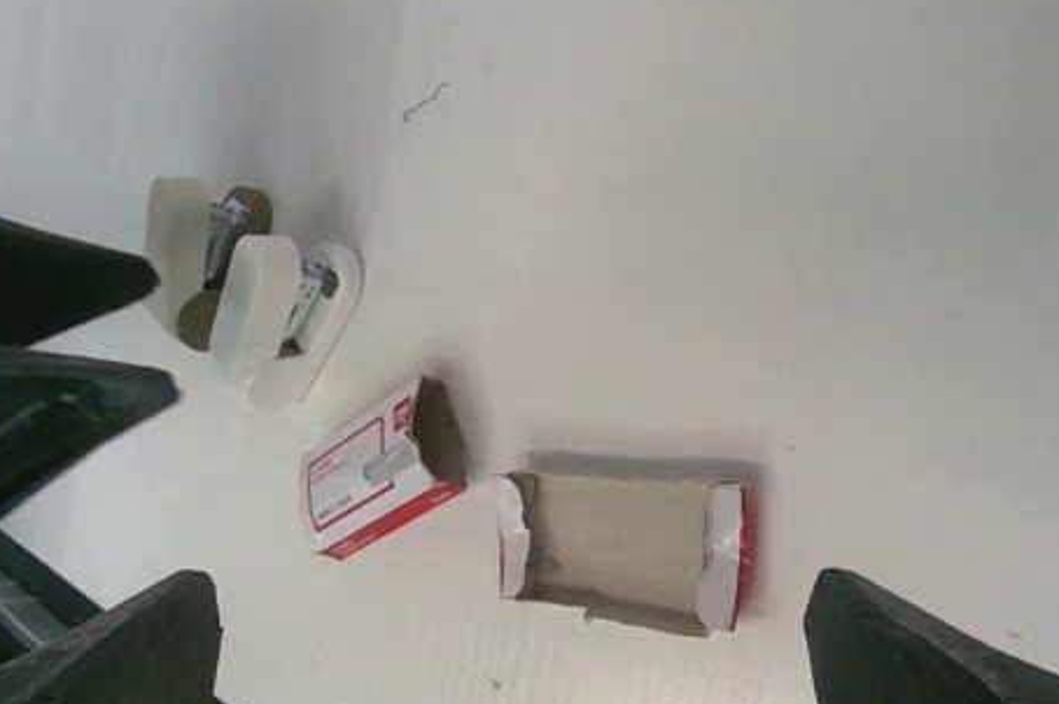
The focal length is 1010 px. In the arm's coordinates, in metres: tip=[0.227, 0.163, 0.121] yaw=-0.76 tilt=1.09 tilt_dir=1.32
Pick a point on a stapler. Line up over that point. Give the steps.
Stapler: pixel (255, 299)
Going straight down, the gripper lands at: (853, 545)
Gap right in the image ~ -0.208 m
Gap up in the image ~ 0.078 m
Image right, in the arm's axes = (cos(yaw), sin(yaw)) = (cos(-0.76), sin(-0.76)) = (0.725, -0.689)
Image up, in the arm's axes = (-sin(yaw), cos(yaw)) = (0.689, 0.725)
Move = gap right * image right + gap up * image up = -0.208 * (0.725, -0.689) + 0.078 * (0.689, 0.725) = (-0.097, 0.200) m
Goal = tip + move = (0.227, 0.163) + (-0.097, 0.200) = (0.130, 0.363) m
Length of the move = sqrt((-0.097)**2 + 0.200**2) = 0.222 m
Lined up to begin with (within 0.02 m)? 0.222 >= 0.02, so no
